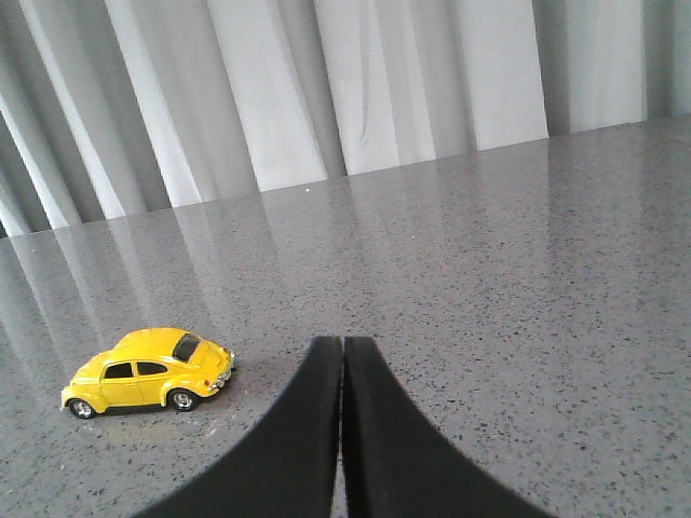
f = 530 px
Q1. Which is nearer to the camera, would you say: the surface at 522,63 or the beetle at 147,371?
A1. The beetle at 147,371.

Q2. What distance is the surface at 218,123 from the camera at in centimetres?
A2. 75.3cm.

